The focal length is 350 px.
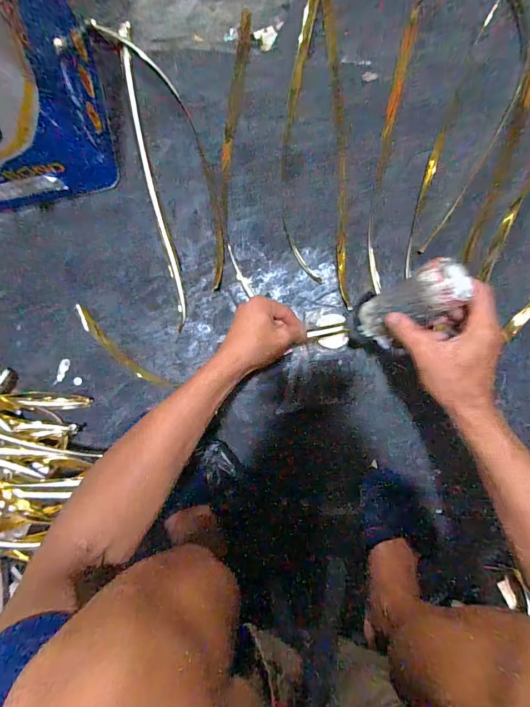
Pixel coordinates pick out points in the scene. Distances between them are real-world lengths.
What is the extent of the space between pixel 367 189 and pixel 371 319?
234 mm

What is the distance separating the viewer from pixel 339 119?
20.57 inches

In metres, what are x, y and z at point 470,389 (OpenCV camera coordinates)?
(0.198, 0.035, 0.333)

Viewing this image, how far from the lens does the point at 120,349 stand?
525mm

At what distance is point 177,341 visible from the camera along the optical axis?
52.0 centimetres

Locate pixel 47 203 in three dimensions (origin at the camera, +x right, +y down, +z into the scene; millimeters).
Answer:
(-311, -215, 495)

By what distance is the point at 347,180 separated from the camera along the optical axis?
1.706ft

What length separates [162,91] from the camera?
1.702 ft

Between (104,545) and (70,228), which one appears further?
(70,228)

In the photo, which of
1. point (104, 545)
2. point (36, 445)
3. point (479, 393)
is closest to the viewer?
point (104, 545)

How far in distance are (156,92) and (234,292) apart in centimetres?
31.9

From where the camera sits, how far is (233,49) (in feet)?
1.755

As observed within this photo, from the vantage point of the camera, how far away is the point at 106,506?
11.74 inches

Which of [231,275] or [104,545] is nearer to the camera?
[104,545]

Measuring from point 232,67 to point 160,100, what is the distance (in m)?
0.125

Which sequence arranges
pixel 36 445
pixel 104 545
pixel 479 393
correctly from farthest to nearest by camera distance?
pixel 36 445 → pixel 479 393 → pixel 104 545

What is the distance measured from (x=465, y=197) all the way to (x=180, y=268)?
1.429 ft

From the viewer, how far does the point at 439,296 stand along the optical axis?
1.103ft

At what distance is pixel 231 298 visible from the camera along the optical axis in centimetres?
52.3

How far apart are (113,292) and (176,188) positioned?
18.6cm

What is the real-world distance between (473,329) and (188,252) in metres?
0.389

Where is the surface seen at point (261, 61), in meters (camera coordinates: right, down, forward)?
(-0.006, -0.449, 0.533)

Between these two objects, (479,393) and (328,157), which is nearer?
(479,393)
